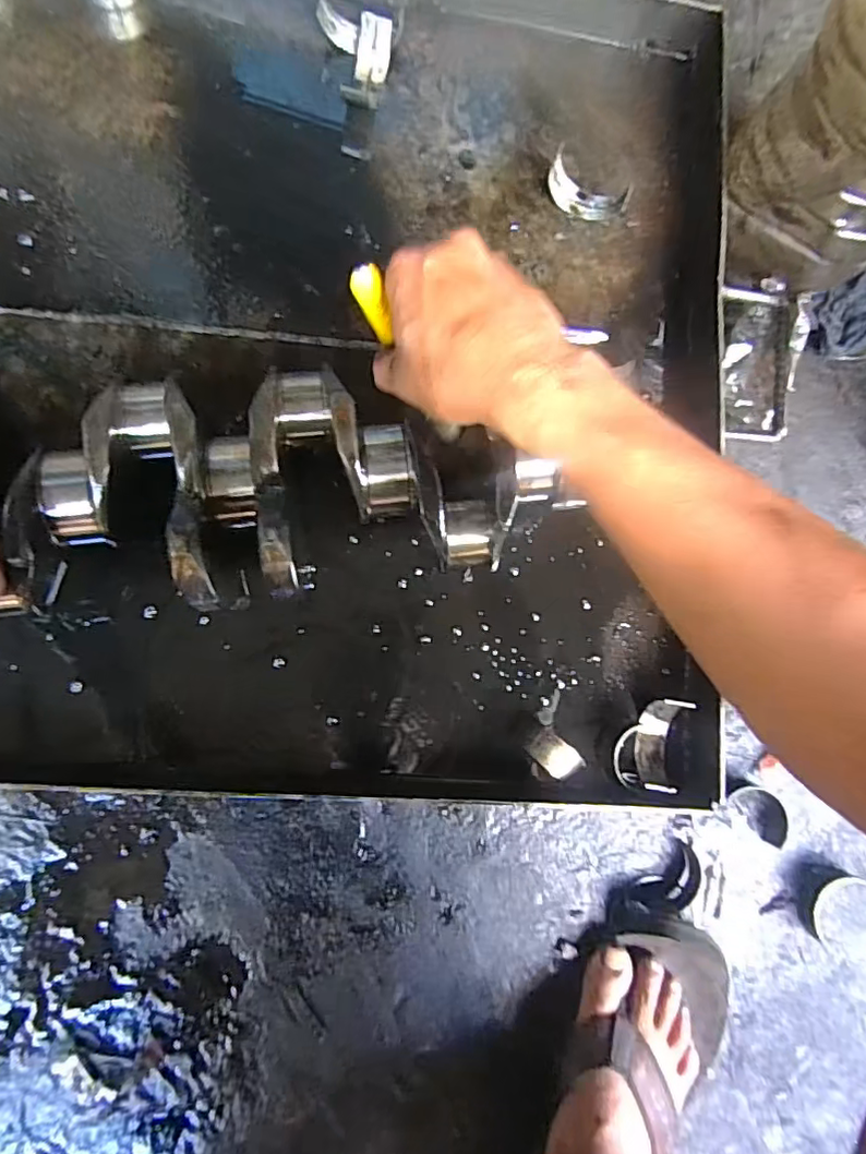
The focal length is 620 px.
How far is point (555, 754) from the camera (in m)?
0.48
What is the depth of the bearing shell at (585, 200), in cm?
53.2
